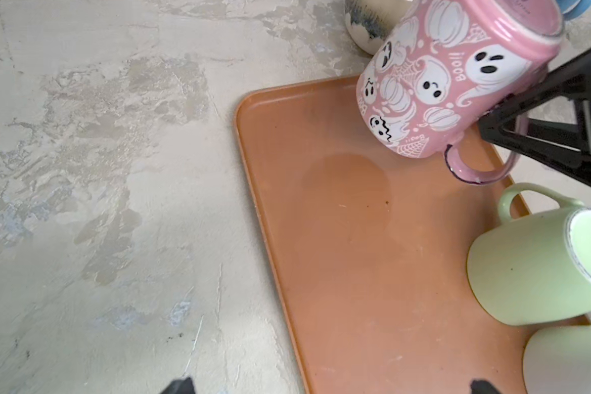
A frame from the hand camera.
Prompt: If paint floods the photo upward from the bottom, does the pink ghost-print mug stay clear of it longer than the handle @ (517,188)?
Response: yes

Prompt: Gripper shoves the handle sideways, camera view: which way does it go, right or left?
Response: right

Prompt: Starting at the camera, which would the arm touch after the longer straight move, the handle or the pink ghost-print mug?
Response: the handle

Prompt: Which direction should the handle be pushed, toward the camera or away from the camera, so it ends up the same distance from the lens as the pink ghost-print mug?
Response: toward the camera

